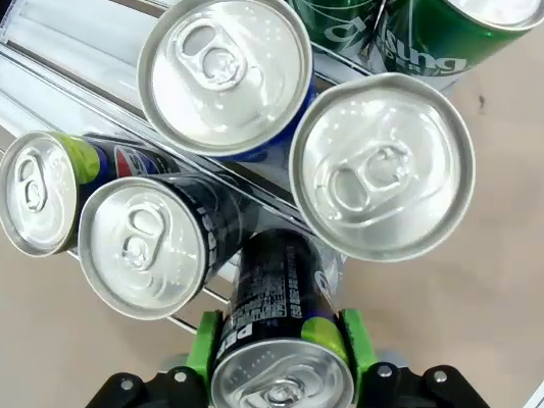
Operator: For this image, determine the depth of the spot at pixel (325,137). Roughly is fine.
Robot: about 10 centimetres
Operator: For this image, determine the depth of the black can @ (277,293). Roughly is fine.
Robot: about 13 centimetres
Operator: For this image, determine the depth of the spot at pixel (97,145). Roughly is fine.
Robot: about 15 centimetres
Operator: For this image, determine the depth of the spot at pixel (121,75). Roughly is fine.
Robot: about 24 centimetres
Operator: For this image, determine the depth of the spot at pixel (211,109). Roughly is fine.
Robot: about 10 centimetres
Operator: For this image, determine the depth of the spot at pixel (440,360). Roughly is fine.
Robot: about 24 centimetres
